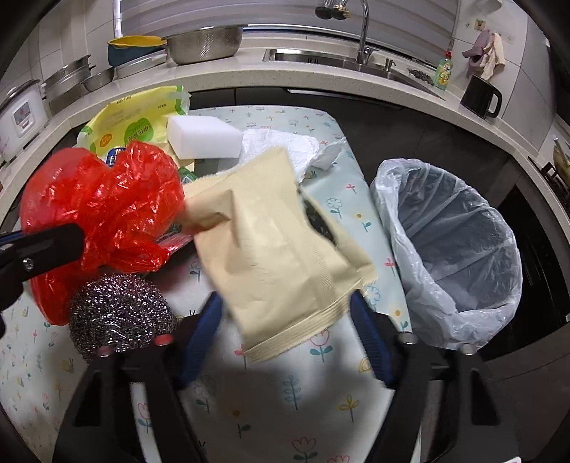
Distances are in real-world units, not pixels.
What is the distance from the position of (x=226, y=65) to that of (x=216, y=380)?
0.583 meters

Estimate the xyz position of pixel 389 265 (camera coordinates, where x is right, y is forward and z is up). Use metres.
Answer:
(0.089, 0.174, -0.023)

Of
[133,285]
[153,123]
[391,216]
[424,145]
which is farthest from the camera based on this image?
[424,145]

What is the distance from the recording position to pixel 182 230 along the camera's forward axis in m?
0.126

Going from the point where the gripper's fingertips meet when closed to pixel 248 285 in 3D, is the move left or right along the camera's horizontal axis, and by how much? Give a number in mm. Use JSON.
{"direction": "left", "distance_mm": 21}

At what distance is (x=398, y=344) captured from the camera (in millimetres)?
69

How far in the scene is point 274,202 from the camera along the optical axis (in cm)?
12.9

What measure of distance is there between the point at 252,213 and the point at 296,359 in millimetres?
97

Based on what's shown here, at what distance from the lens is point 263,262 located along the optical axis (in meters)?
0.112

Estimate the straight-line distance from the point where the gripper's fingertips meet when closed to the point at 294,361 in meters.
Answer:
0.044

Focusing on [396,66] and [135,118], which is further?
[396,66]

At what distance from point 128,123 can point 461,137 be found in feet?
2.667

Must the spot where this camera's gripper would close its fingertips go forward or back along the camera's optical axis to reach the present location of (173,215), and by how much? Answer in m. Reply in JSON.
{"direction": "back", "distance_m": 0.019}

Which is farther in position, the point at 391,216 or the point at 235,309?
the point at 391,216

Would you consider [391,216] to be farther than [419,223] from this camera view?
No

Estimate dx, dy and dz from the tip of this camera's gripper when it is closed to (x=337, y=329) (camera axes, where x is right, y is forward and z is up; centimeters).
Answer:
(3.5, 1.4, -2.6)

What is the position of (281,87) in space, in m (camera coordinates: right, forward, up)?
(-0.010, 0.389, 0.324)

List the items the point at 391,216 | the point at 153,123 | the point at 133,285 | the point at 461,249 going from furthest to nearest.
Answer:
the point at 461,249, the point at 153,123, the point at 391,216, the point at 133,285

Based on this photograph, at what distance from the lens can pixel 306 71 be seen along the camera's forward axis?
36.0 cm

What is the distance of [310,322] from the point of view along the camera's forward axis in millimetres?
124

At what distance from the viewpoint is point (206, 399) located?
0.109 meters

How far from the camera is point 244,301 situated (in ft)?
0.366

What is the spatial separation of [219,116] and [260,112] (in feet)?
0.240

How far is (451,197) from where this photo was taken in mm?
277

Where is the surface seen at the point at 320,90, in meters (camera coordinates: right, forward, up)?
(0.076, 0.400, 0.327)

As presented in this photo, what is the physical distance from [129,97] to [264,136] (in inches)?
7.31

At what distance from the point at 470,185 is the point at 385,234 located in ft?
2.641
